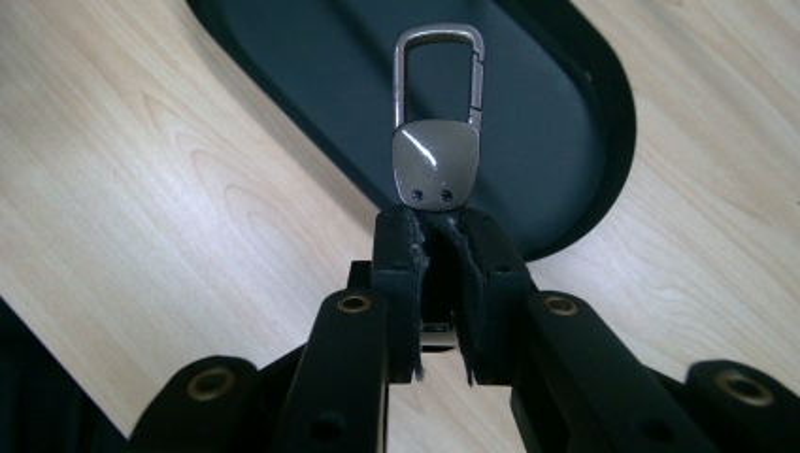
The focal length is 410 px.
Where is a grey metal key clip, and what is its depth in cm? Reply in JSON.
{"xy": [434, 144], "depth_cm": 10.5}
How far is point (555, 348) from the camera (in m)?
0.062
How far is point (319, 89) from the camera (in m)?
0.249
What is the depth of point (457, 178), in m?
0.107
